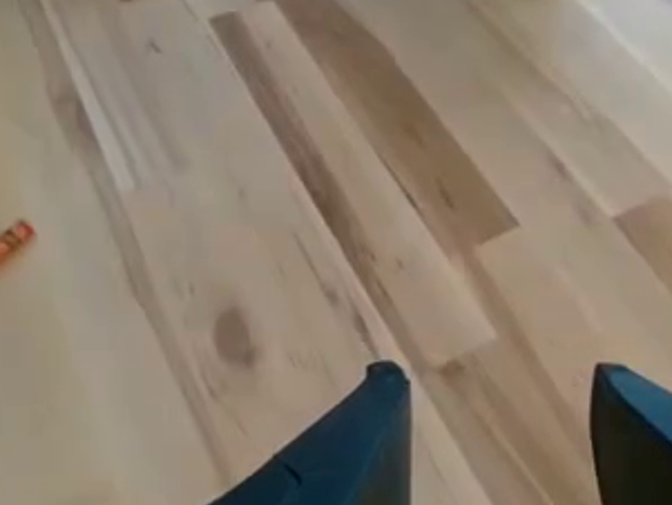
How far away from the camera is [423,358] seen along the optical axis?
331 mm

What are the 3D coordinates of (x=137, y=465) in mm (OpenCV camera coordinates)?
(-82, 90, 316)

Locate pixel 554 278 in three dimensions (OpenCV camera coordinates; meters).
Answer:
(0.109, 0.013, 0.349)

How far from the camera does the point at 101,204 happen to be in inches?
15.68

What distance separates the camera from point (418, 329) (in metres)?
0.340

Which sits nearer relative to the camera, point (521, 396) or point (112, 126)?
point (521, 396)

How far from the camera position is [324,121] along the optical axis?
420 mm

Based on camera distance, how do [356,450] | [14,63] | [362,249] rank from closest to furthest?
[356,450]
[362,249]
[14,63]

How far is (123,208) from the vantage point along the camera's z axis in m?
0.396

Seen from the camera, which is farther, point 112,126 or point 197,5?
point 197,5

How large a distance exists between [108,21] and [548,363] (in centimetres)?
34.8

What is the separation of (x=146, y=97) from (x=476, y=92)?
192 mm

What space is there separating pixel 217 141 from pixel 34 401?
0.538 ft

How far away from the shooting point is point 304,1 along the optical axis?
0.482m

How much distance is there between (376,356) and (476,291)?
59 mm

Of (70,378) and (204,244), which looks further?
(204,244)

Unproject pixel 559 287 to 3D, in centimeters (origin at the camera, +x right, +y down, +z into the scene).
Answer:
(11.0, 1.7, 34.5)

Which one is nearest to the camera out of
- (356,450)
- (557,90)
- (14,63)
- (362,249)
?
(356,450)

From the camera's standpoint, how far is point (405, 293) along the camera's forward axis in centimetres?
35.2

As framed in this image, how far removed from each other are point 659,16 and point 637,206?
0.535ft

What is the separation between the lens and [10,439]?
0.329 meters

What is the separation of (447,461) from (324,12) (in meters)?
0.303

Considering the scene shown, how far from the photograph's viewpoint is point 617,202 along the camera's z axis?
0.371 meters
